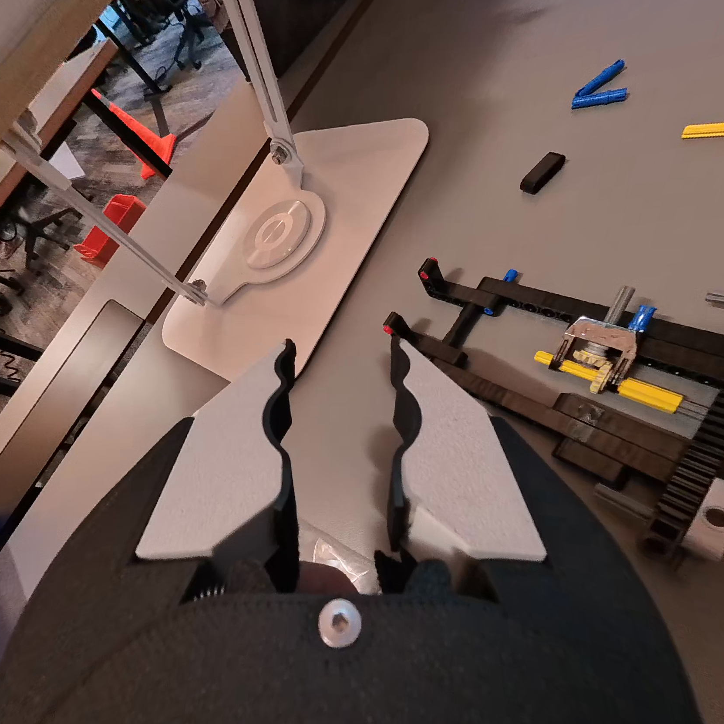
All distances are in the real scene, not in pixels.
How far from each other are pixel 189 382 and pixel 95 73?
58.62 inches

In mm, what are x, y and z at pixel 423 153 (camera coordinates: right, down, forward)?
(41, -141, 250)

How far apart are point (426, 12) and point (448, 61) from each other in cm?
8.8

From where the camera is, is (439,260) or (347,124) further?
(347,124)

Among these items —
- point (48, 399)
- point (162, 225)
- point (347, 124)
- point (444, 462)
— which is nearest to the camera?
point (444, 462)

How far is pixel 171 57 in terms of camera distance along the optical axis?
3.808m

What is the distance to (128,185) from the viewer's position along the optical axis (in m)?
2.816

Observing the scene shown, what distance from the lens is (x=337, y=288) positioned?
226 millimetres

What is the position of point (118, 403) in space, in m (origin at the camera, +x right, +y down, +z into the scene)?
(-0.208, 0.037, 0.284)

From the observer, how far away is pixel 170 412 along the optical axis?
25.0 centimetres

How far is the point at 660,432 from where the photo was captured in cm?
12.4

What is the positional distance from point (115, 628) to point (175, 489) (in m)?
0.025

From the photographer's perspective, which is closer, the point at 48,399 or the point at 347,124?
the point at 347,124

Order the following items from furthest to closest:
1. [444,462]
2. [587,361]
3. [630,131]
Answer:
[630,131], [587,361], [444,462]

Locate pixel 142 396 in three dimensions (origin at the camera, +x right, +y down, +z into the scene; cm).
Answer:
(-17.9, 2.9, 27.3)

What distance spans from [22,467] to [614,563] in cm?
44.6

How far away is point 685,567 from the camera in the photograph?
0.372 feet

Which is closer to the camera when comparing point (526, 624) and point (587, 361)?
point (526, 624)

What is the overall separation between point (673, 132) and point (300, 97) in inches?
12.68

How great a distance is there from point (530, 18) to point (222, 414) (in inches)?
13.19

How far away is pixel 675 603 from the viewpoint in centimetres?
11.1

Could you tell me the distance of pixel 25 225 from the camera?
2.932 m

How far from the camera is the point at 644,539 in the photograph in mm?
109
